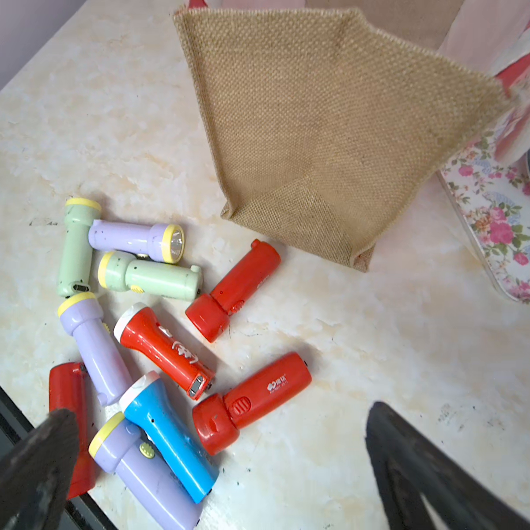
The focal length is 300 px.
To tap the lilac flashlight @ (157, 241) on the edge nearest to the gripper, which edge should the gripper aim for, left or right as seen by the camera?

right

In a vertically flipped version of this photo, is the lilac flashlight @ (157, 241) on the right or left?

left

A caption banner slides in from one edge of the photo. From which edge, top or bottom, must it come to cover the red flashlight @ (225, 414) before the lilac flashlight @ (157, 241)?

bottom

